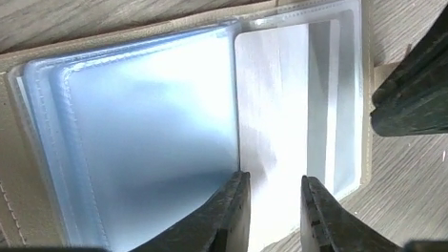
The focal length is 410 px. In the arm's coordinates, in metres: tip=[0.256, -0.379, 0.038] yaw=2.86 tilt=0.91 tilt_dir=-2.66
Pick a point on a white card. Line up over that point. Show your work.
White card: at (286, 92)
Spot straight below the gripper: (246, 170)
Gap right in the picture ≈ 0.022 m
Gap up in the picture ≈ 0.027 m
Picture right, in the arm's axes = (cos(yaw), sin(yaw)) = (cos(2.86), sin(2.86)) = (-0.961, 0.278)
Picture up, in the arm's axes = (-sin(yaw), cos(yaw)) = (-0.278, -0.961)
Move = gap right × picture right + gap up × picture up = 0.022 × (-0.961, 0.278) + 0.027 × (-0.278, -0.961) = (-0.029, -0.020) m
New position = tip + move = (0.256, -0.379) + (-0.029, -0.020) = (0.227, -0.399) m
Length of the move = √((-0.029)² + (-0.020)²) = 0.035 m
Lined up already (within 0.02 m)? 0.035 ≥ 0.02, so no
